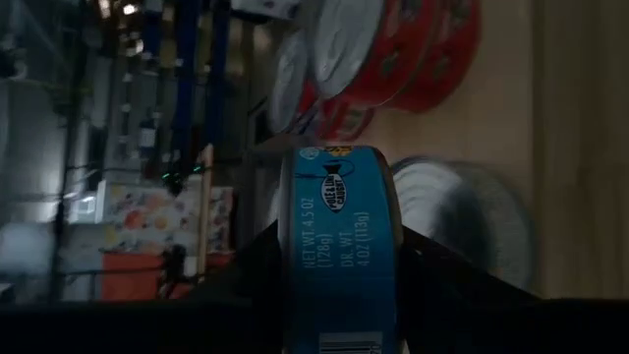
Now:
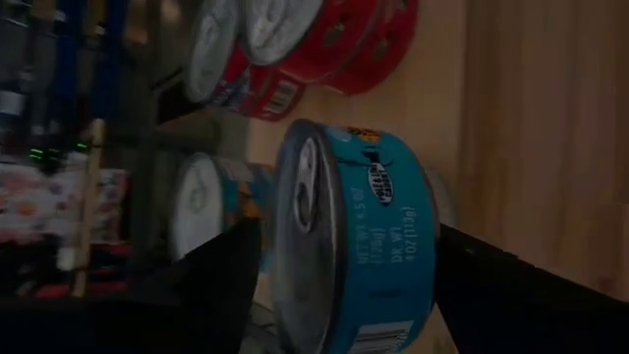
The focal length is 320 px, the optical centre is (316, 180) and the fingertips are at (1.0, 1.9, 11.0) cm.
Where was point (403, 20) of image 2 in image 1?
[461, 37]
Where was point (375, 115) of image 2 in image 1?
[443, 131]
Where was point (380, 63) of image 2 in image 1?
[443, 80]
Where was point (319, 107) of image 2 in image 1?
[389, 126]
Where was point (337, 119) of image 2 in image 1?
[406, 137]
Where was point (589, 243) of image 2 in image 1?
out of view
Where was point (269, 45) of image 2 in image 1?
[333, 79]
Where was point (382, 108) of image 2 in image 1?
[449, 123]
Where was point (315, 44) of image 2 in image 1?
[372, 75]
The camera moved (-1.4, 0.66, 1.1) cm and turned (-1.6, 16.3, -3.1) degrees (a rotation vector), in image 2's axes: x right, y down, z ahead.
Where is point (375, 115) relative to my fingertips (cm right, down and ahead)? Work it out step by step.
Same point in image 1: (443, 131)
Lens distortion: small
Corrected for the turn = (443, 131) rotated by (1.6, -16.3, 3.1) degrees = (349, 130)
Disparity in x = 349 - 375 = -26 px
Pixels from centre = 349 - 316 = 33 px
Depth = (focal length * move right - pixels from centre * move ahead) / disparity = (320 * (-1.4) - 33 * 1.1) / (-26) = (-448 - 36.3) / (-26) = -484.3 / (-26) = 18.6 cm
Right of the camera = (x - centre x) * depth / focal length = (375 - 316) * 18.6 / 320 = 3.4 cm
Down from the camera = (y - centre y) * depth / focal length = (115 - 180) * 18.6 / 320 = -3.8 cm
From the fingertips = (right, down, depth) - fingertips = (3.4, -3.8, 18.6) - (1.0, 1.9, 11.0) = (2.4, -5.7, 7.6) cm
Is that point where the fingertips would close? no
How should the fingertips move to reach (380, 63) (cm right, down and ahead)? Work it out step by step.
Same point in image 1: (443, 80)
Lens distortion: small
Corrected for the turn = (443, 80) rotated by (1.6, -16.3, 3.1) degrees = (352, 82)
Disparity in x = 352 - 380 = -28 px
Pixels from centre = 352 - 316 = 36 px
Depth = (focal length * move right - pixels from centre * move ahead) / disparity = (320 * (-1.4) - 36 * 1.1) / (-28) = (-448 - 39.6) / (-28) = -487.6 / (-28) = 17.4 cm
Right of the camera = (x - centre x) * depth / focal length = (380 - 316) * 17.4 / 320 = 3.5 cm
Down from the camera = (y - centre y) * depth / focal length = (63 - 180) * 17.4 / 320 = -6.4 cm
From the fingertips = (right, down, depth) - fingertips = (3.5, -6.4, 17.4) - (1.0, 1.9, 11.0) = (2.5, -8.3, 6.4) cm
Is that point where the fingertips would close? no
